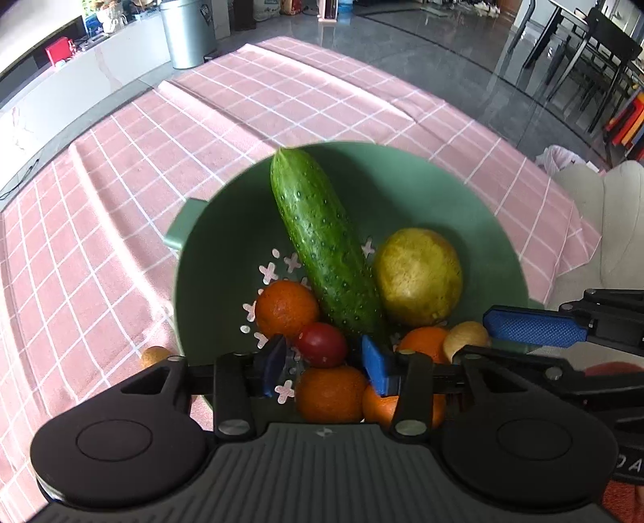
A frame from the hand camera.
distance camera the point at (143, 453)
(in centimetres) Roughly 4.4 cm.
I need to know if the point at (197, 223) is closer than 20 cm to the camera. Yes.
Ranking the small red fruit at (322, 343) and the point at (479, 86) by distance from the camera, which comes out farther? The point at (479, 86).
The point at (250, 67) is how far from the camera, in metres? Roughly 0.379 m.
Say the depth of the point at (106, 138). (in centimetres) Roughly 29.9 cm.
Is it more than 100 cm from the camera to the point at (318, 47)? No.
